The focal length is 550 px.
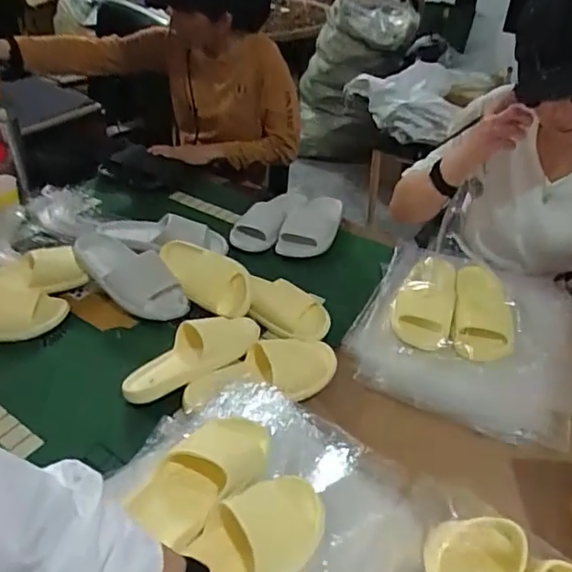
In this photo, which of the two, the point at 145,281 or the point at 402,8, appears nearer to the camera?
the point at 145,281

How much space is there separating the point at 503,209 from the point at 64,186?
3.152 ft

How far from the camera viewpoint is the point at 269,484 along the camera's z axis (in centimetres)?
65.9

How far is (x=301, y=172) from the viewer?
2520 mm

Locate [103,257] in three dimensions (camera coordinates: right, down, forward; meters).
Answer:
(-0.343, -0.054, 1.031)

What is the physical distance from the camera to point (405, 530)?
0.648 metres

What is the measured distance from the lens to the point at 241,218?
3.984ft

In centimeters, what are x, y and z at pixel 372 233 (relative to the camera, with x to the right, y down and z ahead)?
(18.8, -11.4, 119.1)

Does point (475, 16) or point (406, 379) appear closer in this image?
point (406, 379)

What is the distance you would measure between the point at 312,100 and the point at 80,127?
128.0cm

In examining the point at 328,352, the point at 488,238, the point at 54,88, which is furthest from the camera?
the point at 54,88

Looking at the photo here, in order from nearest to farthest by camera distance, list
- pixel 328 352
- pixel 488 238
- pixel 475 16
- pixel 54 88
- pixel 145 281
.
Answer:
pixel 328 352 < pixel 145 281 < pixel 488 238 < pixel 54 88 < pixel 475 16

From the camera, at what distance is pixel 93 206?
1.263 meters

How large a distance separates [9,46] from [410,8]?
169.6cm

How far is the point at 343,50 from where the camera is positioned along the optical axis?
2.524 metres

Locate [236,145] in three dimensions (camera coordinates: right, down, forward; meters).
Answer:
(-0.130, -0.366, 1.431)

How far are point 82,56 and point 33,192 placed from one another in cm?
38.0

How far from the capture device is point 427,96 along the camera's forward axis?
193.4 centimetres

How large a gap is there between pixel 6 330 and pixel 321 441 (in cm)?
56.8

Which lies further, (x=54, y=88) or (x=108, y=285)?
(x=54, y=88)

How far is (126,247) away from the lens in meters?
1.055

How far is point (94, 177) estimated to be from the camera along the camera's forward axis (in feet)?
4.428

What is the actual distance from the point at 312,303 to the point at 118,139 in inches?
37.36
